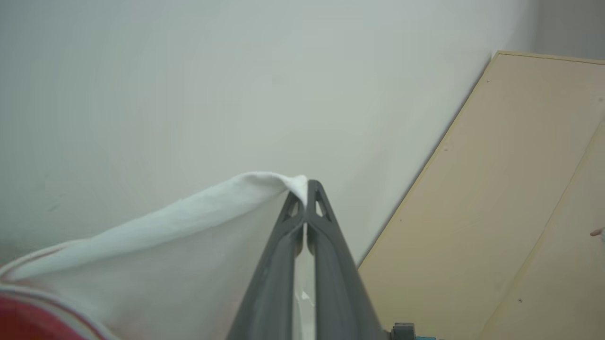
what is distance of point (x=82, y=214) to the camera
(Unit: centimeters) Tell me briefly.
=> Somewhere near 42.1cm.
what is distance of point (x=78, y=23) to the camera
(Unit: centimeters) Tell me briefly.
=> Somewhere near 33.2cm.
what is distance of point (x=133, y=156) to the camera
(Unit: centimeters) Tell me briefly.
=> Somewhere near 44.5cm.
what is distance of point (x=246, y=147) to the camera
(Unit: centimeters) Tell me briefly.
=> Somewhere near 44.6cm.
